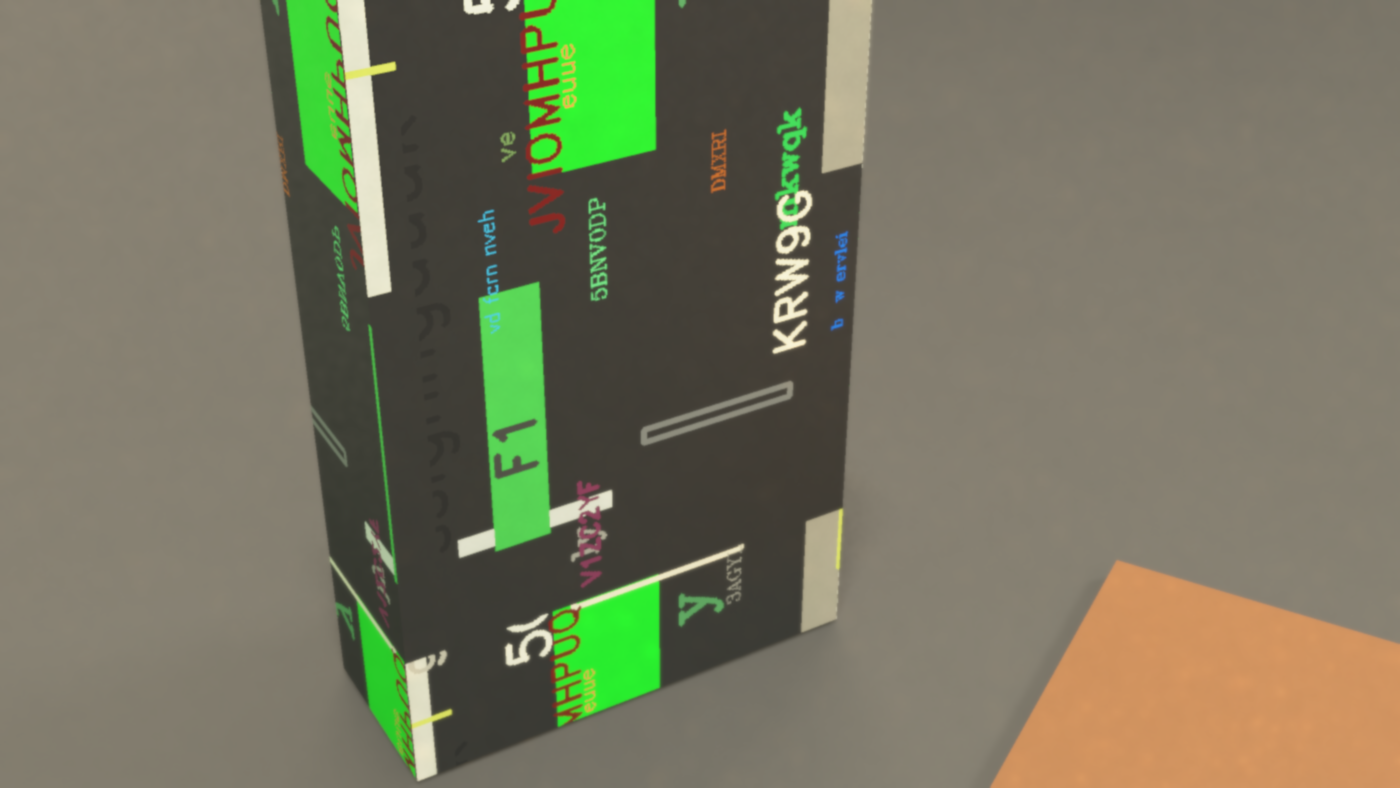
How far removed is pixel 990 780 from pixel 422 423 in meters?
0.127

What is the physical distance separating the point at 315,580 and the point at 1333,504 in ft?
0.748

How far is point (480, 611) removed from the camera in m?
0.334

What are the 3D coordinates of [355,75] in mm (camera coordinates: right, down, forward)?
(-50, -46, 272)

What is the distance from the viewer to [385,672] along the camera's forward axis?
0.344 m

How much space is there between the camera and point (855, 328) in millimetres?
489

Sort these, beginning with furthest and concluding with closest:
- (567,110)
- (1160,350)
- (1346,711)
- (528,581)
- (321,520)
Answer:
(1160,350)
(321,520)
(1346,711)
(528,581)
(567,110)

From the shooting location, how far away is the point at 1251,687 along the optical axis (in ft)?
1.194

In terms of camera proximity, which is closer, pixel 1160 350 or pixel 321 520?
pixel 321 520

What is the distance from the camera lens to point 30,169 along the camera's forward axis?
567 millimetres

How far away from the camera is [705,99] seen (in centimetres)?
30.6

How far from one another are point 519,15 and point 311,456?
0.601 feet

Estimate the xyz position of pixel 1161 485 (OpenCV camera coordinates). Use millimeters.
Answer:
(106, 21, 429)

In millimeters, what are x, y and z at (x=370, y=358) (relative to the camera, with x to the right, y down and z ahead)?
(-53, -6, 298)

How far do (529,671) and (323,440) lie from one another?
0.057m

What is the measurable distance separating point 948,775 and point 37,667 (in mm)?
182

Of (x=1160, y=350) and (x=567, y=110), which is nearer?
(x=567, y=110)

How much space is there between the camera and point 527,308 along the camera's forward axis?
307mm

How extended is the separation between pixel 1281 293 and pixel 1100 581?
0.480 ft

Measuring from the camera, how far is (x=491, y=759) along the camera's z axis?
1.153 ft

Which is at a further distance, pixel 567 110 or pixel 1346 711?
pixel 1346 711

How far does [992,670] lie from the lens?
0.374 meters

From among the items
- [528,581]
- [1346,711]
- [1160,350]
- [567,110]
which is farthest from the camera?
[1160,350]
